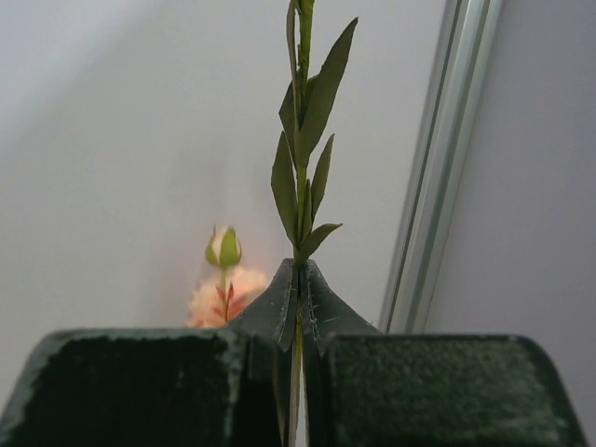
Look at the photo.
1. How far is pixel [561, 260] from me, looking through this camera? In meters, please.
Roughly 0.216 meters from the viewpoint.
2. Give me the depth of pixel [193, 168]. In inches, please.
Its depth is about 11.1 inches.
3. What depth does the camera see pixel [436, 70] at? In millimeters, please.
Estimated at 305 millimeters.
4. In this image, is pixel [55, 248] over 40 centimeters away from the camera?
nope
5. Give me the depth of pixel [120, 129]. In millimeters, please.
I'd estimate 267 millimeters.
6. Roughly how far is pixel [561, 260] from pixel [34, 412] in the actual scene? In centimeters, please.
25.8 centimeters
